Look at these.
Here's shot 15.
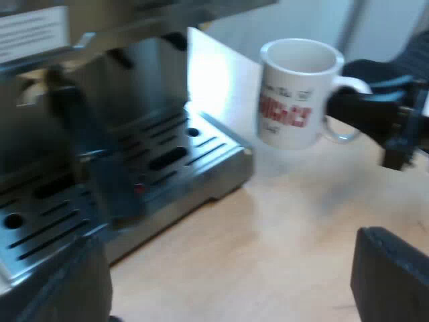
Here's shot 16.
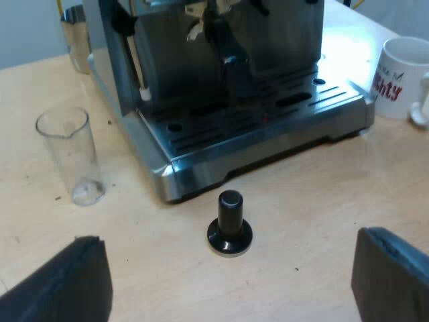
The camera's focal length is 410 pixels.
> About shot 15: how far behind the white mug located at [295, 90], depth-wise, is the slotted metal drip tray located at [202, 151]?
8 centimetres
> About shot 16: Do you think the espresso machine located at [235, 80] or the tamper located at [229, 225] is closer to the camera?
the espresso machine
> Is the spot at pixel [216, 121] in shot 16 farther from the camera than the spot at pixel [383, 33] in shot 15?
no
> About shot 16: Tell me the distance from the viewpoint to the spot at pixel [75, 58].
68 centimetres
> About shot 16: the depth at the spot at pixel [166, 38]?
48 centimetres
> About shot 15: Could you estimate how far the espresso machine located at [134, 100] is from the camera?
47 centimetres
